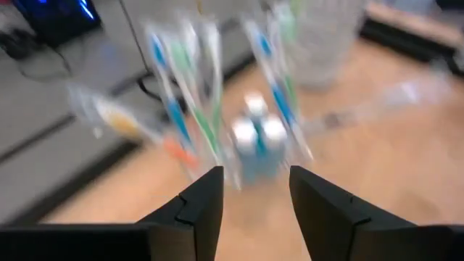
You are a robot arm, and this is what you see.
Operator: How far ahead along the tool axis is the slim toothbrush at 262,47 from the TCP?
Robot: 134 mm
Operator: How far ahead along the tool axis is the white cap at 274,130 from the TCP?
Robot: 128 mm
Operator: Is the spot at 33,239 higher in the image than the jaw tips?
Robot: no
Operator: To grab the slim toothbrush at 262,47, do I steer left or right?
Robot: right
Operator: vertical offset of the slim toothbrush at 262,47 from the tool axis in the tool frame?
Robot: up by 56 mm
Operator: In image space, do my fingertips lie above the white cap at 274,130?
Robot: no
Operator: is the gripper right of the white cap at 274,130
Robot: no
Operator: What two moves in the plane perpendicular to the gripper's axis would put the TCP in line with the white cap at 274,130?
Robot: right by 30 mm, then down by 23 mm
